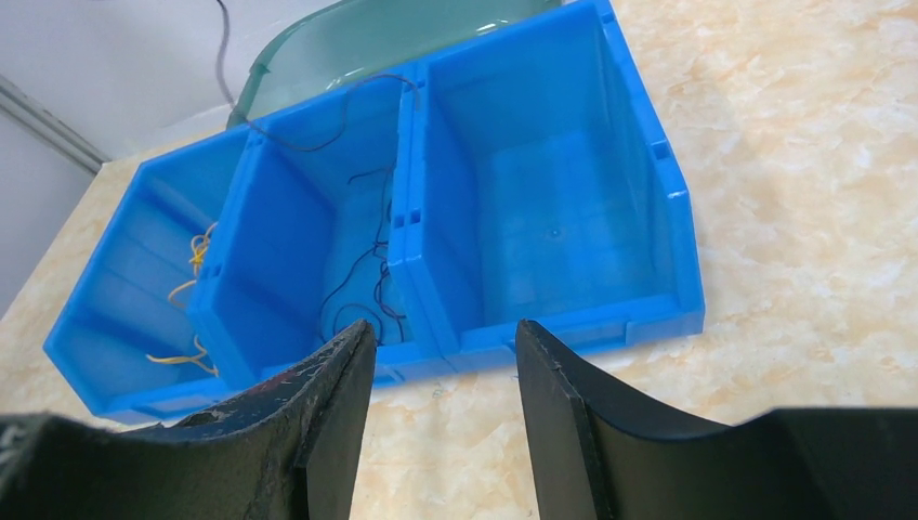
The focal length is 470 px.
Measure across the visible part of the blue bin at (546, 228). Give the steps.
Actual size ≈ 15.3 cm
Edges: (406, 210), (675, 160)
Apparent size = √((675 − 406)² + (210 − 160)²) = 274 px
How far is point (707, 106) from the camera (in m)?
0.394
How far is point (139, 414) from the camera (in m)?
0.377
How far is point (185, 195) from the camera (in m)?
0.485
